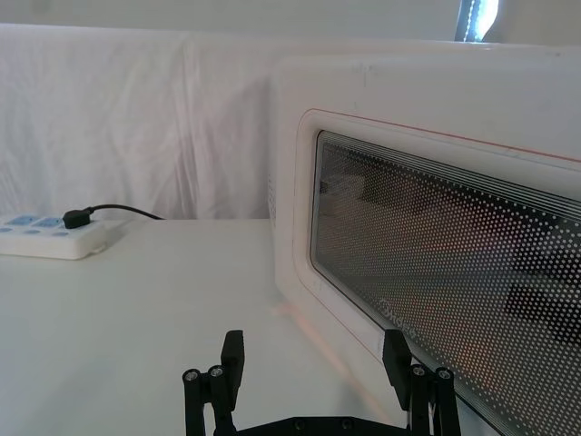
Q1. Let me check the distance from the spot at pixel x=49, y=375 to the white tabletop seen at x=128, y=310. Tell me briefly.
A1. Roughly 9.4 centimeters in a straight line.

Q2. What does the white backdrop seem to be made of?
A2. It seems to be made of fabric.

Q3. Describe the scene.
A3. A white appliance that looks like a microwave stands on the right of a pale surface, with a white power strip and a black plug on the left. A wrinkled white sheet hangs behind them. Two black gripper fingers reach in from the bottom edge.

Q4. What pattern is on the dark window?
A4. A grid of small dots

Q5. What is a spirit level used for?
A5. A spirit level is used to check whether a surface is perfectly horizontal or vertical.

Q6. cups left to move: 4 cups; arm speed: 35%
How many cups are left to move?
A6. There are 4 cups left to move.

